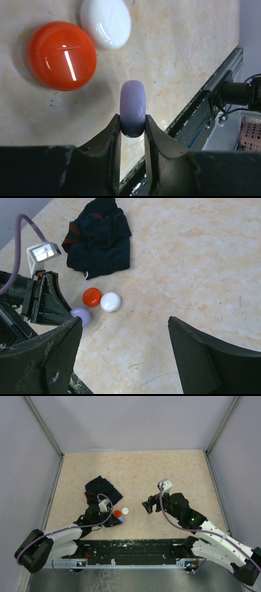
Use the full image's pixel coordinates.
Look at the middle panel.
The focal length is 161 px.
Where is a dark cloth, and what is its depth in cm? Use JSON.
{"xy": [100, 236], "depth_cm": 40.8}
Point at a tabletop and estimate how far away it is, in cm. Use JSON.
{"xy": [196, 259], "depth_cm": 38.9}
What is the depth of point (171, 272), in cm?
39.0
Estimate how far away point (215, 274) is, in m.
0.363
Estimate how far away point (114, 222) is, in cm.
42.4
